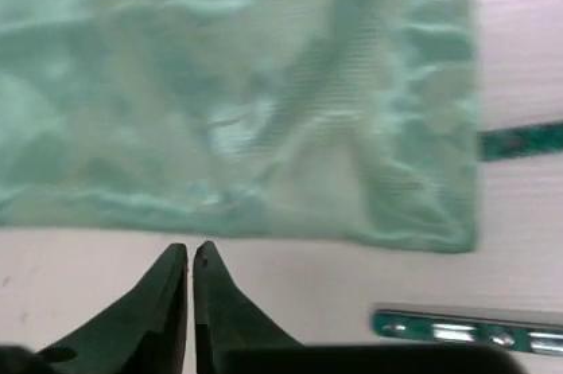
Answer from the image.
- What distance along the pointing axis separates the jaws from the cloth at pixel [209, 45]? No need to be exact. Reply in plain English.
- About 143 millimetres.
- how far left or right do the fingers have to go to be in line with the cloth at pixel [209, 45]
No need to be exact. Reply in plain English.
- Should be 6 millimetres to the right.
